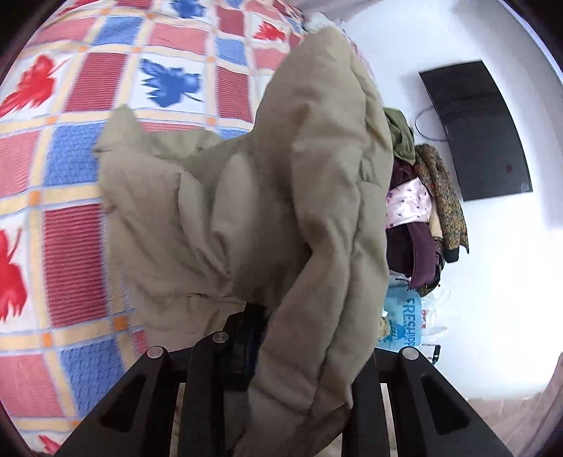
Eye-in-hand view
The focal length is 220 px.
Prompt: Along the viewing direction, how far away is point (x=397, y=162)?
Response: Its depth is about 0.689 m.

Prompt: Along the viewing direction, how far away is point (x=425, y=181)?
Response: Its depth is about 0.653 m.

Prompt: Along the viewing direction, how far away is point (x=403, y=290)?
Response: Its depth is about 0.855 m.

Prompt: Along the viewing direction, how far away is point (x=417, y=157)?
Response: Its depth is about 0.674 m.

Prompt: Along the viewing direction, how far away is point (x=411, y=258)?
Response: Its depth is about 0.605 m.

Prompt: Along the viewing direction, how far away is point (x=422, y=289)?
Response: Its depth is about 0.768 m.

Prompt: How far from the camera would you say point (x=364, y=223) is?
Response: Depth: 0.069 m.

